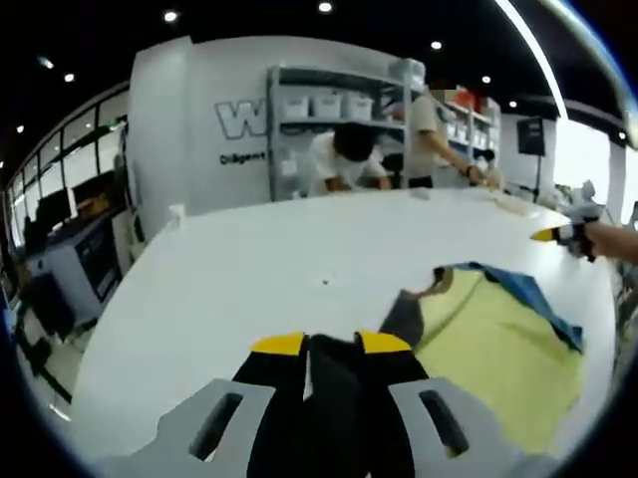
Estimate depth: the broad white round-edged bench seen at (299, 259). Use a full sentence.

The z-distance from the camera to the broad white round-edged bench seen at (299, 259) is 0.45 m.

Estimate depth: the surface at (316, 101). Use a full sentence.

The z-distance from the camera to the surface at (316, 101) is 1.76 m.

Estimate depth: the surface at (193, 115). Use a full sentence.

The z-distance from the camera to the surface at (193, 115) is 1.75 m.

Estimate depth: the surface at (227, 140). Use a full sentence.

The z-distance from the camera to the surface at (227, 140) is 2.07 m.

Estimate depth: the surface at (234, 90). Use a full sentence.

The z-distance from the camera to the surface at (234, 90) is 1.85 m.

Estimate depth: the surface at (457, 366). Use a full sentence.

The z-distance from the camera to the surface at (457, 366) is 0.19 m.

